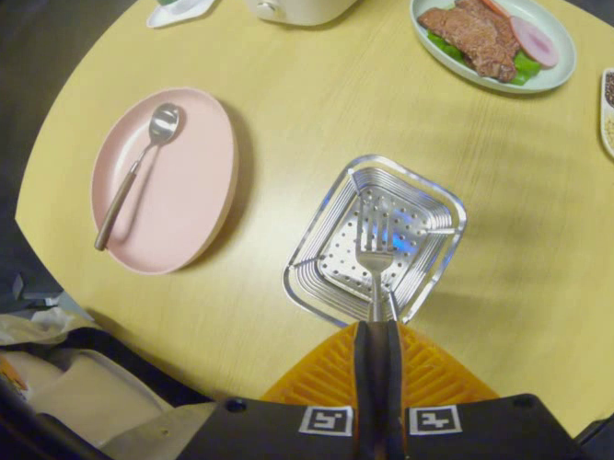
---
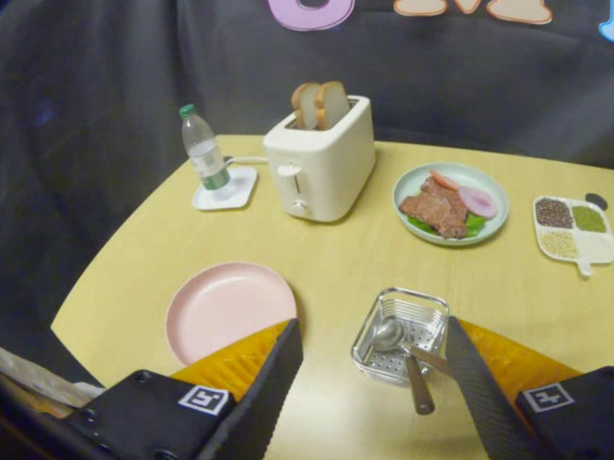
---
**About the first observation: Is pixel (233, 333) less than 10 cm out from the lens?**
No.

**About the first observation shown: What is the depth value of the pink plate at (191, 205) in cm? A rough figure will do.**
30 cm.

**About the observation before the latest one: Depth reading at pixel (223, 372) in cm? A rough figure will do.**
31 cm.

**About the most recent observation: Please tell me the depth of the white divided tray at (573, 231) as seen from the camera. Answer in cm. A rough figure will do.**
35 cm.

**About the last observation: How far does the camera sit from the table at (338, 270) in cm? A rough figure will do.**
45 cm.

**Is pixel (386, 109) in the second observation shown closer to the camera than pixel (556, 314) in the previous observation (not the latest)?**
No.

